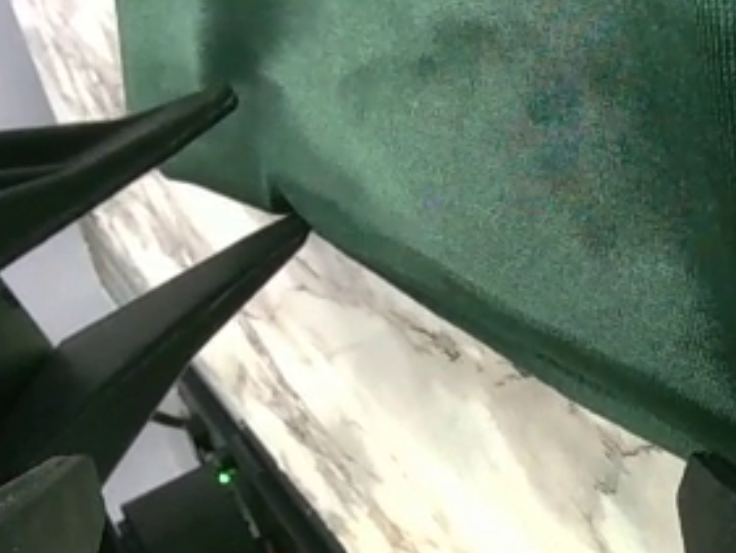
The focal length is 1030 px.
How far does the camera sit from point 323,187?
0.745ft

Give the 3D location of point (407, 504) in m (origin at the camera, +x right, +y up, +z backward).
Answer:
(0.012, -0.068, -0.303)

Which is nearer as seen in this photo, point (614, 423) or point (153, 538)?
point (614, 423)

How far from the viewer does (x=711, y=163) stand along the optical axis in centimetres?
11.6

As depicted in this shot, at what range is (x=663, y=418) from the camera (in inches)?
5.77

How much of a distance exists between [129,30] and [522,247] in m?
0.165

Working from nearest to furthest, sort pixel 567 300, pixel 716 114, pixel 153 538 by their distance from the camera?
pixel 716 114
pixel 567 300
pixel 153 538

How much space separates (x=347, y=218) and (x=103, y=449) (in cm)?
7.1

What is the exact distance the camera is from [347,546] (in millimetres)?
403

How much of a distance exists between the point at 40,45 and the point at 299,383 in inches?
11.27

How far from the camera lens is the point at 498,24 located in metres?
0.147

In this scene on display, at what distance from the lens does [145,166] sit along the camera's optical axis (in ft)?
0.727

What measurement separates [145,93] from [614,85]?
186mm

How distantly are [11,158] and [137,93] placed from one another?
57 millimetres

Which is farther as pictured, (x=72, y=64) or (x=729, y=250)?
(x=72, y=64)

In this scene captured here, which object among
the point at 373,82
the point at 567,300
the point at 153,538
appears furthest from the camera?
the point at 153,538

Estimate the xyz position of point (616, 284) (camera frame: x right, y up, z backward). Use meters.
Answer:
(0.035, -0.001, -0.144)

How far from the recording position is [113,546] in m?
0.478

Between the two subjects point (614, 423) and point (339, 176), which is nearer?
point (614, 423)

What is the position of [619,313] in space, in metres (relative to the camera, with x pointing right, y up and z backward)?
(0.036, -0.005, -0.146)

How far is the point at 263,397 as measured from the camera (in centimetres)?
42.8

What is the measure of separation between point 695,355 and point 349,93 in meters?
0.091

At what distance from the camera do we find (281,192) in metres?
0.251
